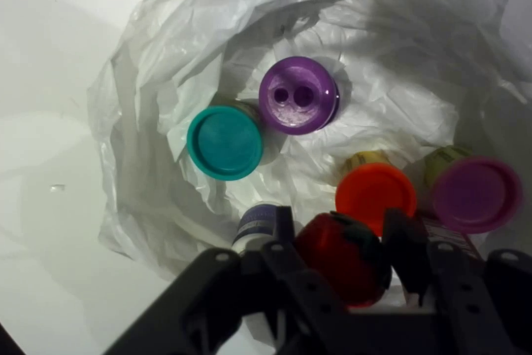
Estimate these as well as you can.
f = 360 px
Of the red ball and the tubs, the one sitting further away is the tubs.
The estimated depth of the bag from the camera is 249 millimetres.
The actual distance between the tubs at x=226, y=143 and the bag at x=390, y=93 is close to 118 millimetres.
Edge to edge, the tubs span 50 millimetres.
